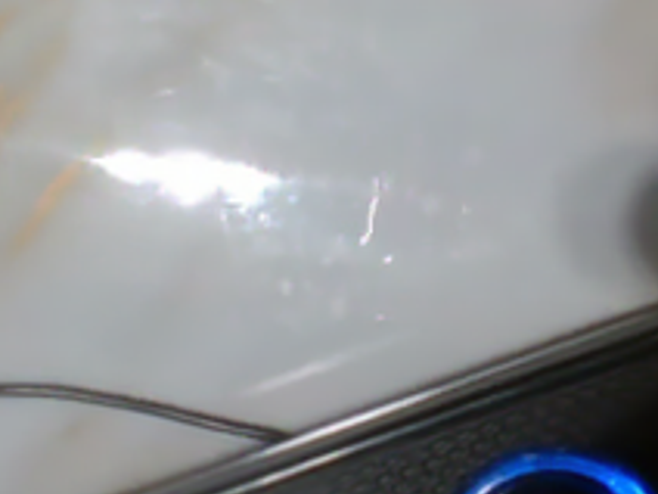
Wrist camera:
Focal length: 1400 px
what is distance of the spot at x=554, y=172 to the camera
10.6 in.
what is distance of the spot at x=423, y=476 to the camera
8.3 in.
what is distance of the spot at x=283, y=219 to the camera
10.7 in.
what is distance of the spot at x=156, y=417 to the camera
10.9 in.
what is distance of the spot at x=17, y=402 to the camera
10.9 in.
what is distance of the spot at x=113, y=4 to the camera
10.7 in.
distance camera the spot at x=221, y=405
10.8 in.
